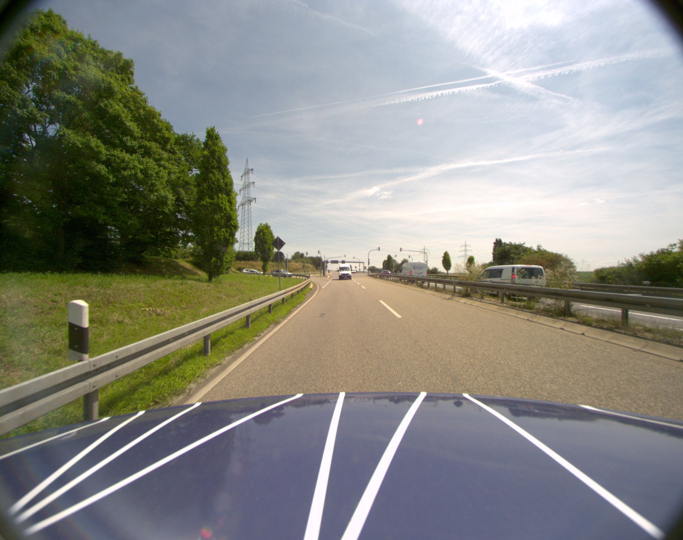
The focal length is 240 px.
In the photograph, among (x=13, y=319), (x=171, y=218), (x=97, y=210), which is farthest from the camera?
(x=171, y=218)

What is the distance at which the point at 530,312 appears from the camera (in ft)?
25.3

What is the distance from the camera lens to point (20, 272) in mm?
10719

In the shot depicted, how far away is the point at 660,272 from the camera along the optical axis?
89.1ft

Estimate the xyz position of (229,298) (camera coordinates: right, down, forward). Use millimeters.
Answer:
(-6047, 1364, 12776)

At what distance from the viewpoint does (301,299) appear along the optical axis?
1283 centimetres

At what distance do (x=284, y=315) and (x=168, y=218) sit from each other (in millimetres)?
10828

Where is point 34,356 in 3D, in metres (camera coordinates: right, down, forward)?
(-5.87, 1.59, 4.57)

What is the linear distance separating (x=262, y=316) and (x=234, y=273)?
2704cm

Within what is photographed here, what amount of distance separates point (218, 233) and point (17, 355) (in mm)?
11320

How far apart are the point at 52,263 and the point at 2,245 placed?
1.93 m

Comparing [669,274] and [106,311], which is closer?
[106,311]

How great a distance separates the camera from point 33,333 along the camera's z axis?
515 cm

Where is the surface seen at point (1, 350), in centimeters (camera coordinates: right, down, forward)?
(-621, 142, 436)

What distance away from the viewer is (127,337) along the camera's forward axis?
19.8 ft

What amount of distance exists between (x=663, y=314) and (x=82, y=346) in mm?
11536

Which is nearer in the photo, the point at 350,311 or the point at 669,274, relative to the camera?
the point at 350,311

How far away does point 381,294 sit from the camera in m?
15.2

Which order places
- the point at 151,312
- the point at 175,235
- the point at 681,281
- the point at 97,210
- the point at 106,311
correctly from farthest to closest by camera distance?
the point at 681,281 > the point at 175,235 > the point at 97,210 > the point at 151,312 > the point at 106,311

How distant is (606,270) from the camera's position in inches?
1346

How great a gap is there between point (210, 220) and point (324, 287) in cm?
1178

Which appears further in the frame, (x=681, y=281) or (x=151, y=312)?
(x=681, y=281)

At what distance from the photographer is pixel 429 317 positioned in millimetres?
8055
